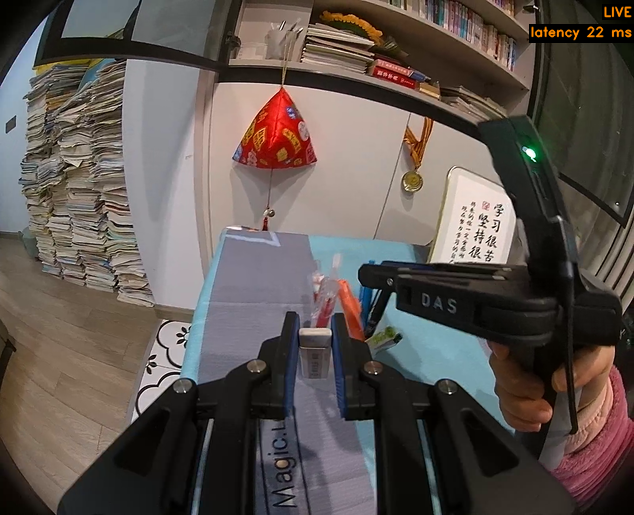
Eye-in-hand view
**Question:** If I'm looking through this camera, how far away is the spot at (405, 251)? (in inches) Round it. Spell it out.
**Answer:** Twenty-one inches

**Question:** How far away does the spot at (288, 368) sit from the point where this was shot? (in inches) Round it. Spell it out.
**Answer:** Three inches

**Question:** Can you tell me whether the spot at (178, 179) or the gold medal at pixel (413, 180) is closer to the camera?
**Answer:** The spot at (178, 179)

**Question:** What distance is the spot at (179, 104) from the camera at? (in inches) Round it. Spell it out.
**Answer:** Sixteen inches

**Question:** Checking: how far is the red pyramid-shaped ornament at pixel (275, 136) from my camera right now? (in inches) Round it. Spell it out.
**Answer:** Seventeen inches

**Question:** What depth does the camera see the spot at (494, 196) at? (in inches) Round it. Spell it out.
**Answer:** Fifteen inches

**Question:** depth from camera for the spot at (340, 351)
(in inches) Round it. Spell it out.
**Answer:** Three inches

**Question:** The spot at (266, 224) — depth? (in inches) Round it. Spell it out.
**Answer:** Twenty-three inches

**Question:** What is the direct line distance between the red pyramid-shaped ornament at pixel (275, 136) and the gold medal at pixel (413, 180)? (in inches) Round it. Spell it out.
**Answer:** Seventeen inches

